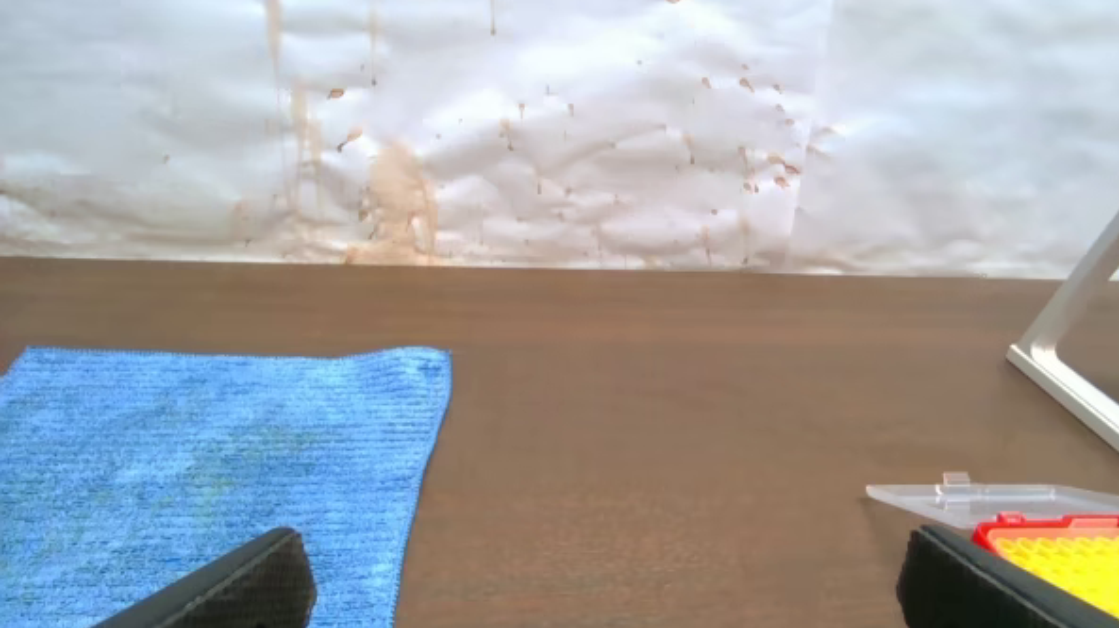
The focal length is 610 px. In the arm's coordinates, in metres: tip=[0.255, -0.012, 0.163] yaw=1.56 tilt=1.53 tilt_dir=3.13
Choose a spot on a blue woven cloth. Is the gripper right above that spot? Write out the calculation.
Blue woven cloth: pixel (174, 451)
Spot straight below the gripper: below the image
Error right in the image: about -0.249 m
Error up in the image: about 0.198 m
Image right, in the arm's axes = (cos(yaw), sin(yaw)) = (cos(1.56), sin(1.56)) = (0.011, 1.000)
Image up, in the arm's axes = (-sin(yaw), cos(yaw)) = (-1.000, 0.011)
Move = error right * image right + error up * image up = -0.249 * (0.011, 1.000) + 0.198 * (-1.000, 0.011) = (-0.201, -0.247) m
New position = tip + move = (0.255, -0.012) + (-0.201, -0.247) = (0.054, -0.259) m
Distance to move = sqrt((-0.201)^2 + (-0.247)^2) = 0.318 m
Lined up (within 0.02 m)? 0.318 >= 0.02, so no
